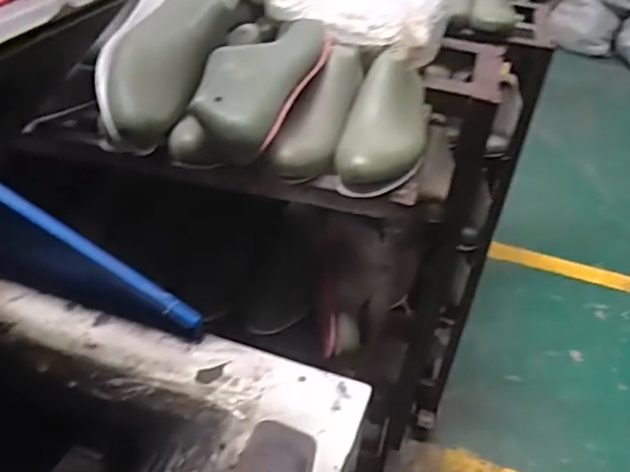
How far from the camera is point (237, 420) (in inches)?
25.99

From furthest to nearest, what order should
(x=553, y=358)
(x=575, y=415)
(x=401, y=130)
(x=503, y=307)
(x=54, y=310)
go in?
(x=503, y=307), (x=553, y=358), (x=575, y=415), (x=54, y=310), (x=401, y=130)

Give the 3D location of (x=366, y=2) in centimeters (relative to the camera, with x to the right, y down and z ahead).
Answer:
(6.6, -29.8, 80.0)

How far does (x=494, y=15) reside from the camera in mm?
1144

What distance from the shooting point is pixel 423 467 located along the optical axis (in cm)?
159.6

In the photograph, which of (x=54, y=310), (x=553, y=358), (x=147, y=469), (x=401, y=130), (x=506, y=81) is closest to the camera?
(x=147, y=469)

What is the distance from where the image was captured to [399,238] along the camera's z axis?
682 millimetres

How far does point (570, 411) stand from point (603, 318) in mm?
479

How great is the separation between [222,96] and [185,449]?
0.358 m

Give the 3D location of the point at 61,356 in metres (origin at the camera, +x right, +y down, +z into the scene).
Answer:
(-0.290, 0.137, 0.716)

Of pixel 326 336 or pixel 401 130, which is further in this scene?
pixel 326 336

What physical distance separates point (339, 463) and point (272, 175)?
0.987 ft

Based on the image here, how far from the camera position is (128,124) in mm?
632

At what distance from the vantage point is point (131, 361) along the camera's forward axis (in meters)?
0.716

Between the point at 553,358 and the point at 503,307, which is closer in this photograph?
the point at 553,358

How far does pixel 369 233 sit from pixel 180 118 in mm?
339

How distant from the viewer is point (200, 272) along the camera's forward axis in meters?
0.914

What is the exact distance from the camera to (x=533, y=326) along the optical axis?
2.270 m

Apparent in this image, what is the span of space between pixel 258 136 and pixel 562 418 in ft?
5.132

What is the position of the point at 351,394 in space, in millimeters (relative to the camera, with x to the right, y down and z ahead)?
(41, 178, 703)

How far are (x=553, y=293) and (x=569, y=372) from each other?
376mm

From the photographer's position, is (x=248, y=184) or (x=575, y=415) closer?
(x=248, y=184)

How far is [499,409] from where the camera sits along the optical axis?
1.868 metres
